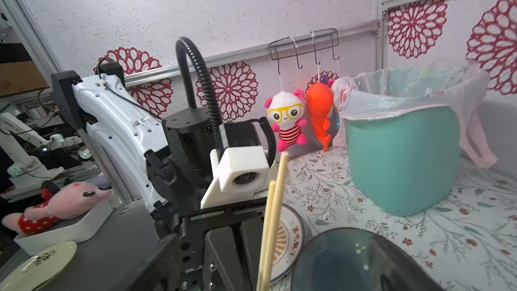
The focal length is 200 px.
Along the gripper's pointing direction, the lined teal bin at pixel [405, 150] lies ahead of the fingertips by 24.8cm.
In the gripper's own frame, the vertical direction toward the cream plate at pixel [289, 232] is down.
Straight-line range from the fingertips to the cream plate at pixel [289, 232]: 38.8cm.
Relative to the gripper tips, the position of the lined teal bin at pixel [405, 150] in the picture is higher.
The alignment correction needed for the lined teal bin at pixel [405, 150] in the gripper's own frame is 23.4cm right and 9.5cm down.
